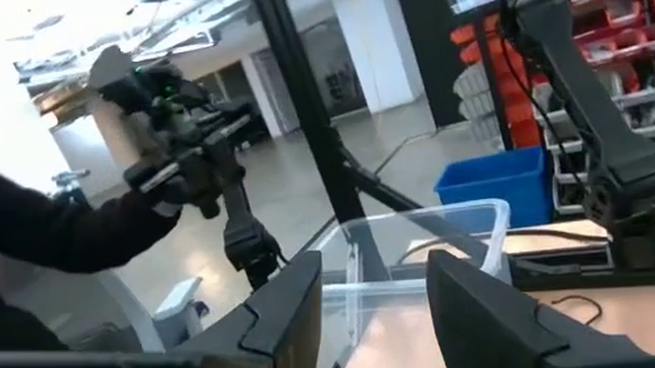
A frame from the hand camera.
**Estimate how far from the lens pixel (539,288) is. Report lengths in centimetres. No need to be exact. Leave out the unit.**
58

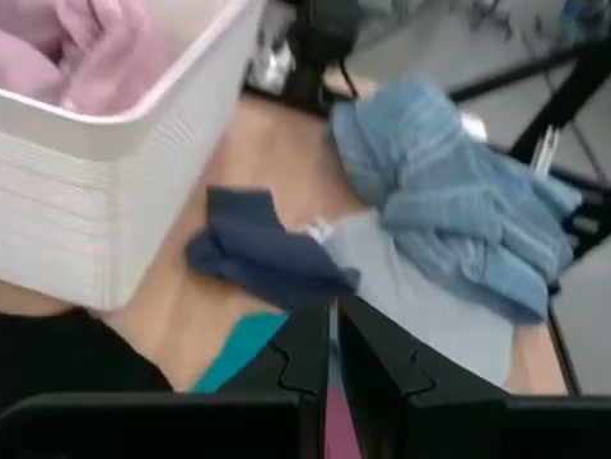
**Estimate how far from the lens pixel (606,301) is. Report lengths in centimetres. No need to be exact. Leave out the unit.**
208

